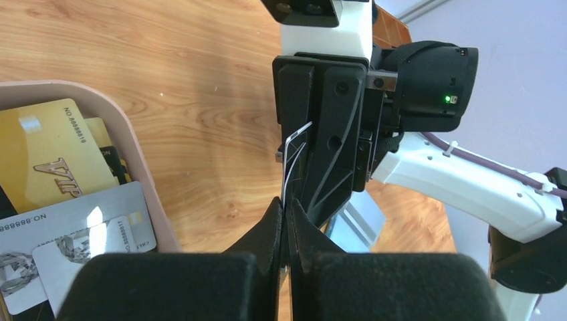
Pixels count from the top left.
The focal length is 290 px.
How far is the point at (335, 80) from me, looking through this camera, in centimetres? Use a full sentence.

The camera sees the point at (335, 80) at a depth of 17 cm.

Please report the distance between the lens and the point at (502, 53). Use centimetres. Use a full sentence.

The point at (502, 53) lies at roughly 74 cm from the camera.

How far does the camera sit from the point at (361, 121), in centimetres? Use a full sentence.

The depth of the point at (361, 121) is 20 cm.

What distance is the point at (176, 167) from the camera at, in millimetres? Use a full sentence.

From the lens, the point at (176, 167) is about 266 mm away.

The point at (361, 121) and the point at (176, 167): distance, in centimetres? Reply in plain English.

Straight-line distance, the point at (361, 121) to the point at (176, 167): 17 cm.

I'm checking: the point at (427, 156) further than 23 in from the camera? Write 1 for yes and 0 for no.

0

